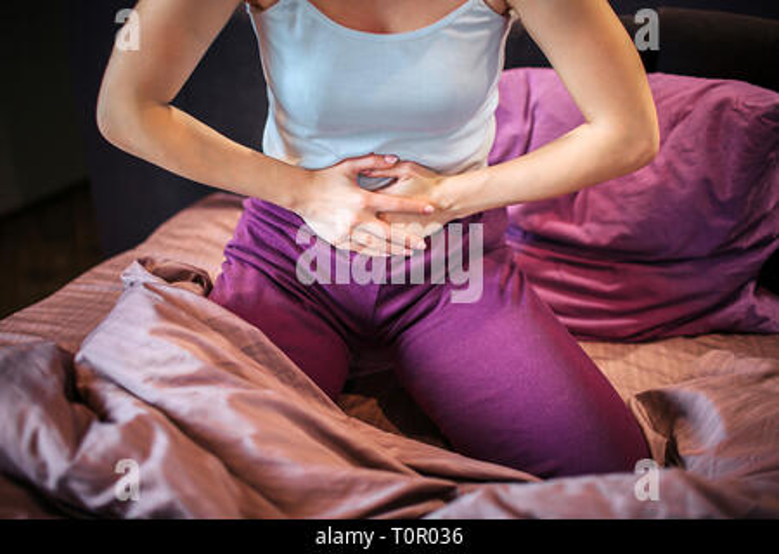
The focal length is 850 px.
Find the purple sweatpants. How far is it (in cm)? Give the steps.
Location: (438, 341)
Endpoints: (227, 244), (646, 445)
Apparent size = √((646 - 227)² + (445 - 244)²) = 465 px
Actual size ≈ 58.0 cm
Depth = focal length × actual size / apparent size = 850 × 58.0 / 465 = 106.0 cm
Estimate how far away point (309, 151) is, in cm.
109.9
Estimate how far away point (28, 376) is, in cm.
90.0
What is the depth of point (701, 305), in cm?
128.6
